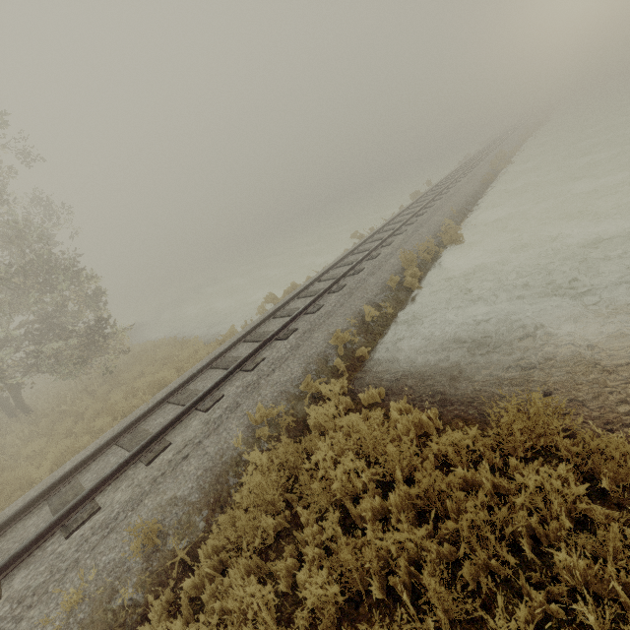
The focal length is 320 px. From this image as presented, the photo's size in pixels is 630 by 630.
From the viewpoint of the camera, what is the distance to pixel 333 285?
36.1 feet

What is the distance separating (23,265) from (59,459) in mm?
6686

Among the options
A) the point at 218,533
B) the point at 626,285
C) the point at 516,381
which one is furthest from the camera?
the point at 626,285

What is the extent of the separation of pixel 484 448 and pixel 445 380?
6.14 feet

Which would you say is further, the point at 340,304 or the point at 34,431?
the point at 34,431

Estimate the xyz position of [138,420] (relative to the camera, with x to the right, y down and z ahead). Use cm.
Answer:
(-428, 257, 764)

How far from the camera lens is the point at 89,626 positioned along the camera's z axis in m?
3.82

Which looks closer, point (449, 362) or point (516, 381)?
point (516, 381)

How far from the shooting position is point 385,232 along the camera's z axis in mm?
15969

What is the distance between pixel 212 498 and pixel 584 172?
20620mm

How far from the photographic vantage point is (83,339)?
12.8 metres

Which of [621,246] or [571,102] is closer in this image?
[621,246]

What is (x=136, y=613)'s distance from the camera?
3941mm

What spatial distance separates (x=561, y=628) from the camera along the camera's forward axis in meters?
2.54

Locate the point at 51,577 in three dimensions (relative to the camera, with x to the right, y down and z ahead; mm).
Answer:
(-3765, 3751, 4504)

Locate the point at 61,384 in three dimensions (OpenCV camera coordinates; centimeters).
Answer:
(-1314, 360, 1633)

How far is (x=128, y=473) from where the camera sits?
19.5 feet

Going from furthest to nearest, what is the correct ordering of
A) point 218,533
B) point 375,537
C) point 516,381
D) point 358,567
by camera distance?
point 516,381 > point 218,533 > point 375,537 > point 358,567

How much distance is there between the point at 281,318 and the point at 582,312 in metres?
7.71

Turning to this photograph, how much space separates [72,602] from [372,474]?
412 centimetres

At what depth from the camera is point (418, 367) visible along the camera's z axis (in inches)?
251

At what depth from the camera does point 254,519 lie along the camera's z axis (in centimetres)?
439
